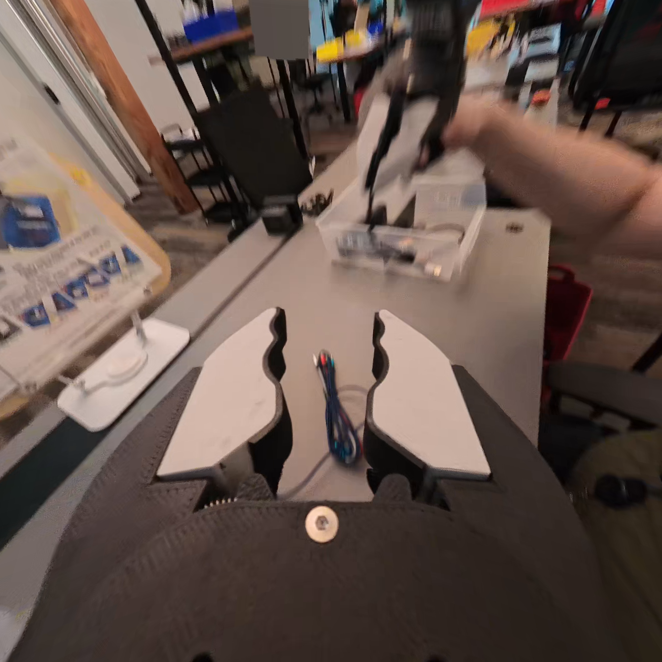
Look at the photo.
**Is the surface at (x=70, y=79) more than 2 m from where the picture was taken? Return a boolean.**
True

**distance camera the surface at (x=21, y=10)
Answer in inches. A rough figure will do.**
Somewhere near 108 in.

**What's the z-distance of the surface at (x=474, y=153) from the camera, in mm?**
Its depth is about 336 mm.

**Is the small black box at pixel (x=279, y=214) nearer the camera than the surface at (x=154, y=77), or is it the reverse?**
The small black box at pixel (x=279, y=214), it seems.

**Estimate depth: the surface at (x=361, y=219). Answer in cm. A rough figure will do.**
Approximately 71 cm.

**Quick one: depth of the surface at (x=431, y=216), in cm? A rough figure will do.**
That's 66 cm.

